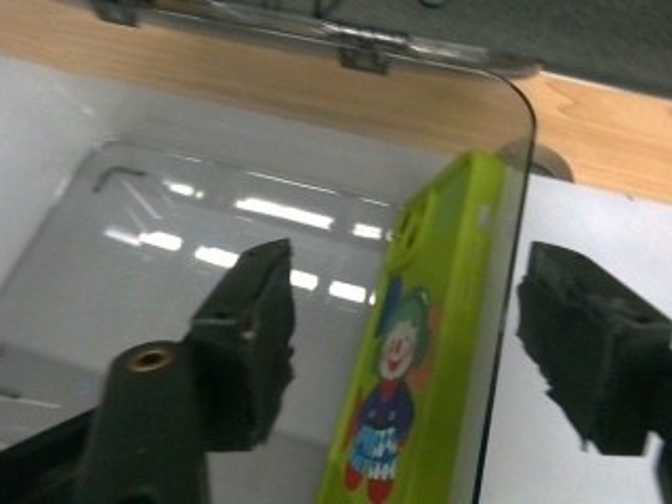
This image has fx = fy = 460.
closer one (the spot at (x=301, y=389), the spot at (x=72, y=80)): spot at (x=301, y=389)
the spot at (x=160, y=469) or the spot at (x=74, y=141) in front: spot at (x=160, y=469)
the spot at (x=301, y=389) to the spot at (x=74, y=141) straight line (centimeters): 20.1
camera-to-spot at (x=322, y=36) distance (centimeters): 16.8
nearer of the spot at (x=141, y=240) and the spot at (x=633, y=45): spot at (x=141, y=240)
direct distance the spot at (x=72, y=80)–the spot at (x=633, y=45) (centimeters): 139.5
